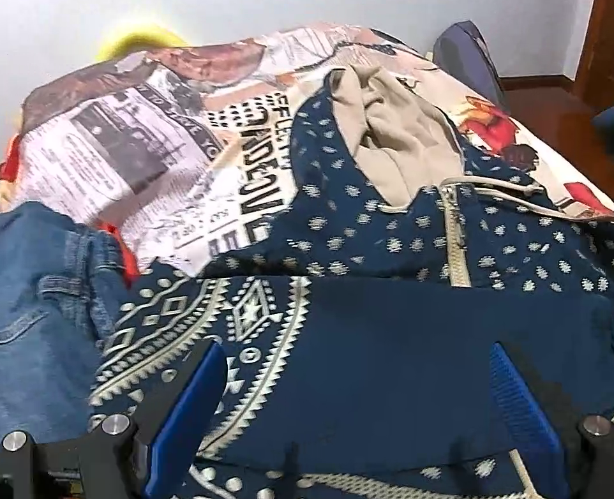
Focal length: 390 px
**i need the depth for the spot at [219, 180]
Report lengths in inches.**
Roughly 18.3 in

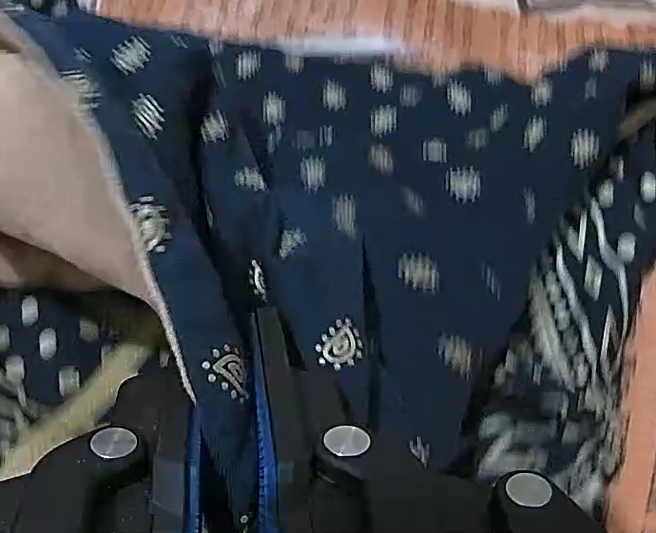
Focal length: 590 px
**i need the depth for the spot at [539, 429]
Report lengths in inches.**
Roughly 7.5 in

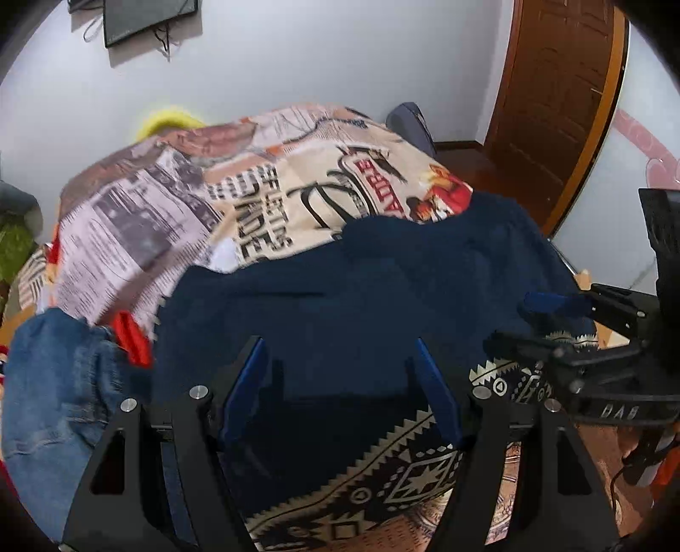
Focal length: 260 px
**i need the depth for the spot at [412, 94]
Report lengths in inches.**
Roughly 48.4 in

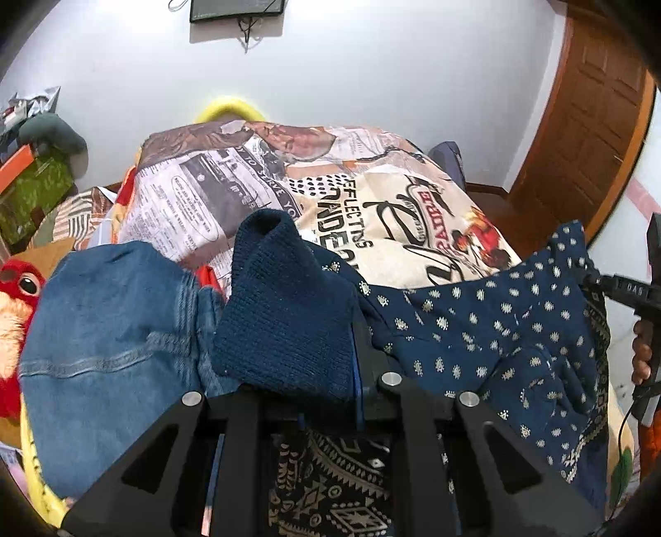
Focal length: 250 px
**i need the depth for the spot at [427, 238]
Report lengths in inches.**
Roughly 16.0 in

